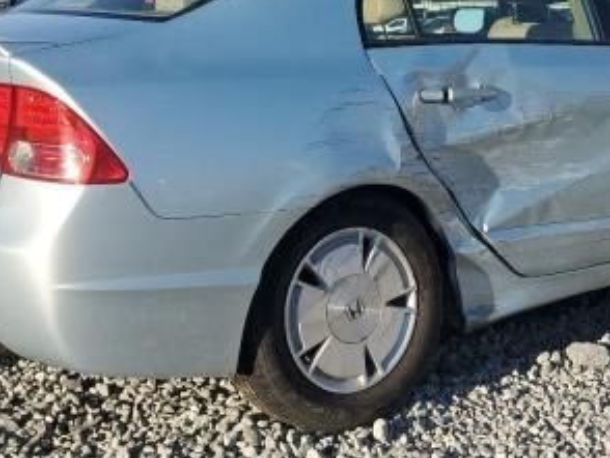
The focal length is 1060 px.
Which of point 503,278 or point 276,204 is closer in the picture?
point 276,204

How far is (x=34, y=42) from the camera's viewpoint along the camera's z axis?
2.78 metres

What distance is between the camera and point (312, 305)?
301 centimetres

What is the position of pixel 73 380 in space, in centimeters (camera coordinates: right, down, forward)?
(-75, 49, 356)

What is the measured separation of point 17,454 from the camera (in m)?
3.04

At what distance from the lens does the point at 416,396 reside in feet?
11.0

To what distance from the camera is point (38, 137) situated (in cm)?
269

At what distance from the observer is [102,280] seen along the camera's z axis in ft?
8.85

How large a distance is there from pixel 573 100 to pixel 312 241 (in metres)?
1.09

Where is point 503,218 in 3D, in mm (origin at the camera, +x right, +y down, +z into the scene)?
(626, -32, 3312)

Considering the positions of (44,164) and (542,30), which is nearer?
(44,164)

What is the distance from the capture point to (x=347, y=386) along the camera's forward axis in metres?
3.11

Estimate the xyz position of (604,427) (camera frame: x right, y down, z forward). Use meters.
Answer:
(0.88, 0.58, 3.08)

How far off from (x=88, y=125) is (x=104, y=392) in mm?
1135

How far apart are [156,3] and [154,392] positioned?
1218 millimetres

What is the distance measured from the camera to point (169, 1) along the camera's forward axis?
10.2 feet

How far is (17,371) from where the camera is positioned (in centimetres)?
361

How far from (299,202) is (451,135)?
0.58 metres

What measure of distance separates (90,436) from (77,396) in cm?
30

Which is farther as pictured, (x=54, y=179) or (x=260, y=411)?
(x=260, y=411)

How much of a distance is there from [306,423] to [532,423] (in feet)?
2.21
